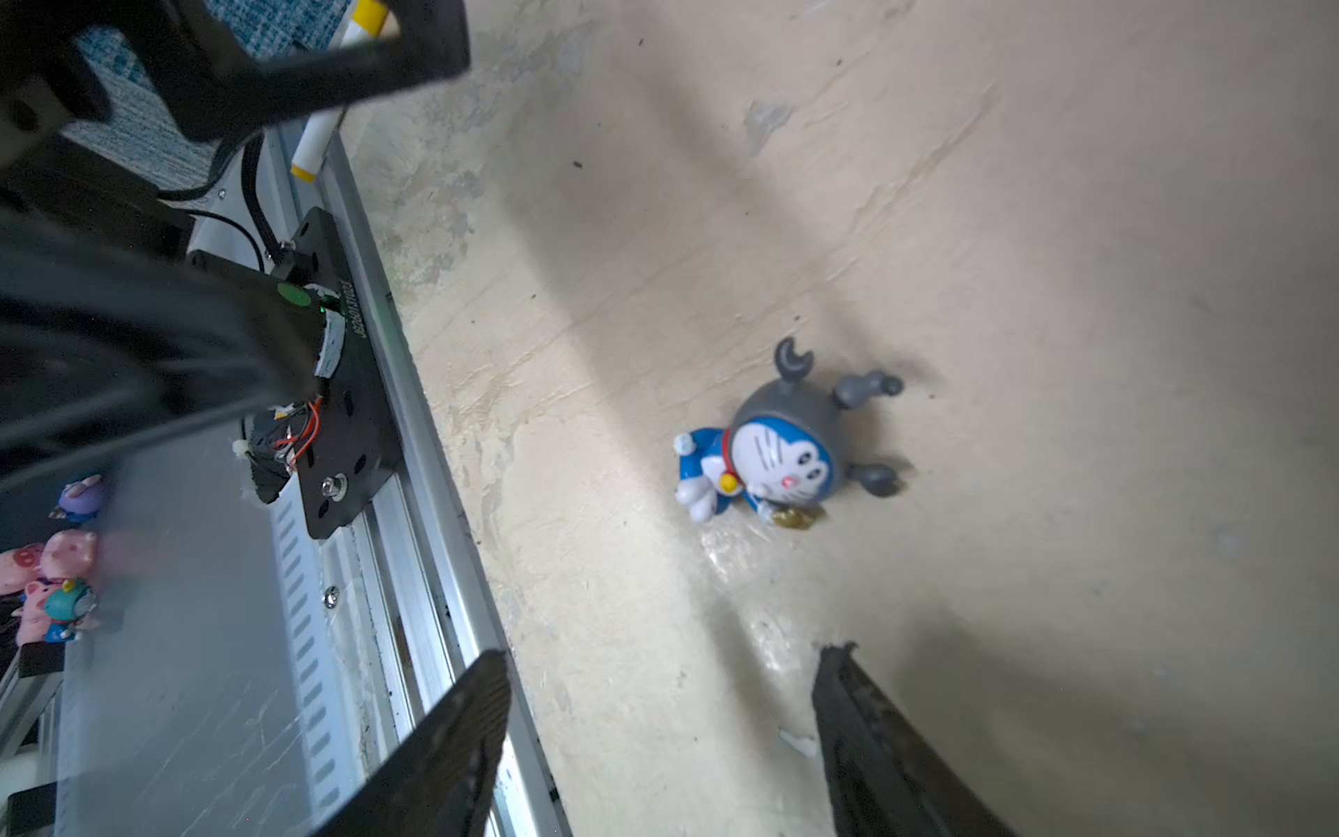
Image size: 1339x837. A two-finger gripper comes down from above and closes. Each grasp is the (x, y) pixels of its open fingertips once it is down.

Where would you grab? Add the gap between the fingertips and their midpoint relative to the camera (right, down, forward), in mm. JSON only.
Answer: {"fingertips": [[746, 374], [859, 543]], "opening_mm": 50, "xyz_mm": [35, 10, 123]}

